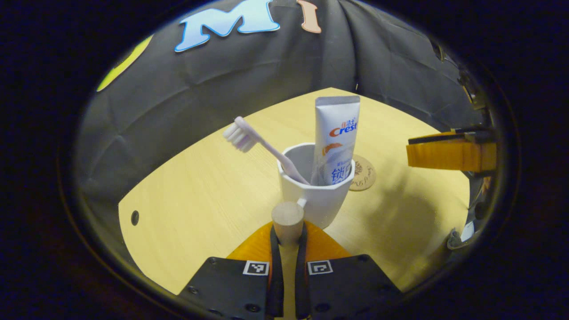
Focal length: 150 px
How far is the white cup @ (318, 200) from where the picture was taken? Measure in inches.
5.2 in
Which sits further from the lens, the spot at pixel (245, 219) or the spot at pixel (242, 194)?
The spot at pixel (242, 194)
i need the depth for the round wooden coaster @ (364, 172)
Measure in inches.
11.4 in
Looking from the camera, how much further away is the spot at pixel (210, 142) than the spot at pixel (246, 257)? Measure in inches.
14.8 in
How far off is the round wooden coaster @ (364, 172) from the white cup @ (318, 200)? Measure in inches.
8.5 in
